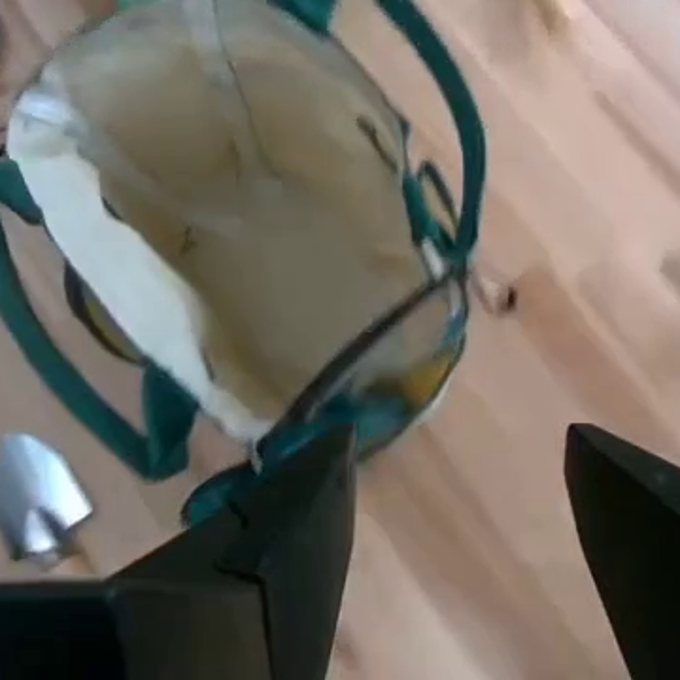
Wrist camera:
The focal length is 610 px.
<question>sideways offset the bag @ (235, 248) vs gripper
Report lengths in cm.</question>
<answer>Roughly 11.8 cm left.</answer>
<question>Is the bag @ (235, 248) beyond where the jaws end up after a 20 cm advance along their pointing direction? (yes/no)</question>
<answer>Yes</answer>
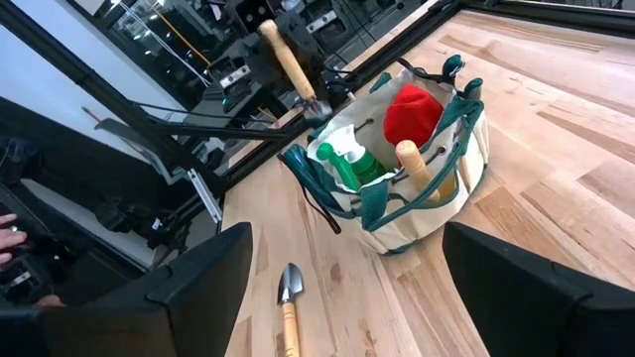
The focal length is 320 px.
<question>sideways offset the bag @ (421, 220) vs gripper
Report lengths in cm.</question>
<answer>Roughly 9.1 cm right.</answer>
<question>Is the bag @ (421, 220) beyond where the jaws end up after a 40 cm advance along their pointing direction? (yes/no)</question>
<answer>No</answer>
